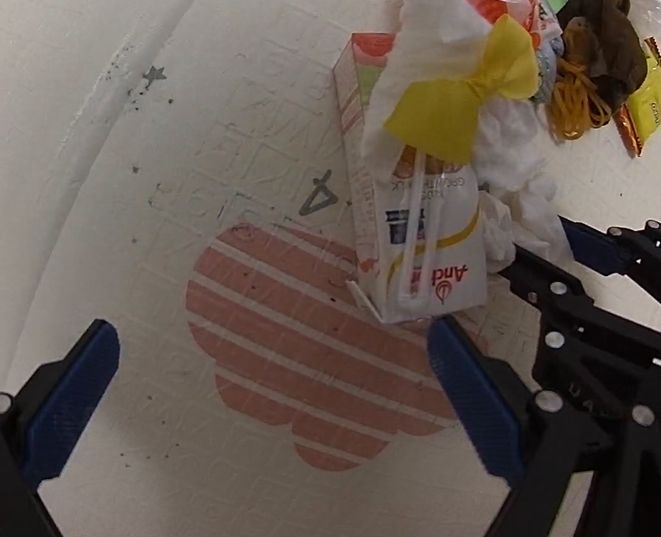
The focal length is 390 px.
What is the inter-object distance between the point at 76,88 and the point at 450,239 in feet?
0.618

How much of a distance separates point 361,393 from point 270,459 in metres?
0.056

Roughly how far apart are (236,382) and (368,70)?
0.147 m

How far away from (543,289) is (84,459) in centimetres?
22.9

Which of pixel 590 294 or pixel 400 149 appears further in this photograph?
pixel 590 294

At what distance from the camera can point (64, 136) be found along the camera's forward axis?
0.145 metres

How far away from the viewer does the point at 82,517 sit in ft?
0.505

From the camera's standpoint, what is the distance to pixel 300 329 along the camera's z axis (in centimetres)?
17.4

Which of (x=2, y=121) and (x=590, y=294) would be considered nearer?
(x=2, y=121)

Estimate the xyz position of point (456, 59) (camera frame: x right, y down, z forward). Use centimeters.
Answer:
(4.4, -6.7, 11.0)

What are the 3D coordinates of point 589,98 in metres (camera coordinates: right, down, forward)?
(0.161, -0.092, 0.177)

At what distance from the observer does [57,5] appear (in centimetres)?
13.7

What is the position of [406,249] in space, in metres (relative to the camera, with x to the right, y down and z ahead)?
(0.029, -0.007, 0.144)

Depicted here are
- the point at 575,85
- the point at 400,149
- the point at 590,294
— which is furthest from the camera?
the point at 590,294

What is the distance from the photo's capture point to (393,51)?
0.122 m

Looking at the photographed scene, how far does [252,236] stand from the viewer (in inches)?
6.60

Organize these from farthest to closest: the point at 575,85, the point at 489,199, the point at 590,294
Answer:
the point at 590,294
the point at 575,85
the point at 489,199

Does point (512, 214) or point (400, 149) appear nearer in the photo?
point (400, 149)

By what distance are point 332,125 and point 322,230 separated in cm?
5.0

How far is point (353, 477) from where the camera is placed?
18.4 cm

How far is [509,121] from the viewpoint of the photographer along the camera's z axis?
148 mm

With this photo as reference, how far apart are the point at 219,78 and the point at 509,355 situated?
0.688ft

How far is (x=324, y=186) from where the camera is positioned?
0.173 meters
